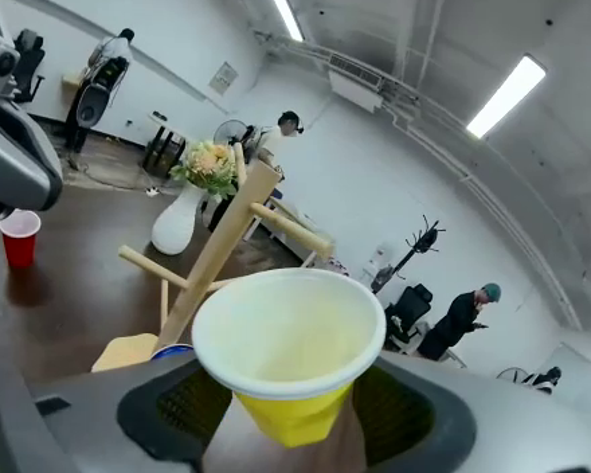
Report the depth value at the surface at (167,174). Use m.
About 2.789 metres from the camera.

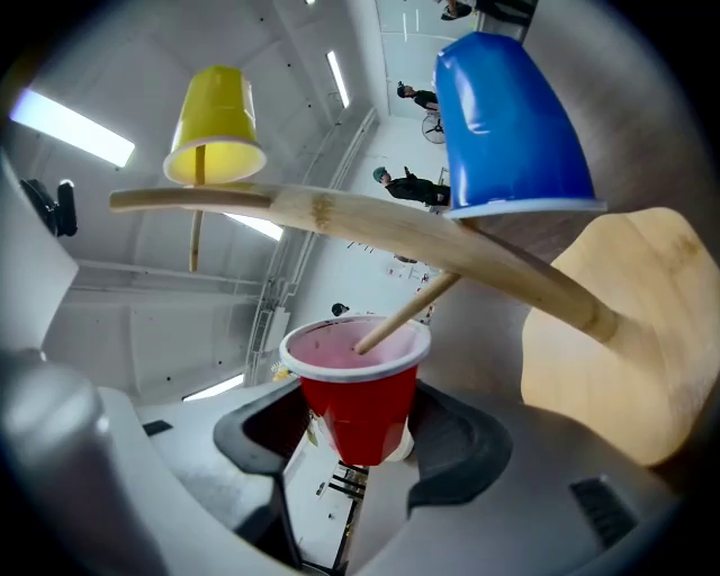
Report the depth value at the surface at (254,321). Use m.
About 2.534 metres from the camera.

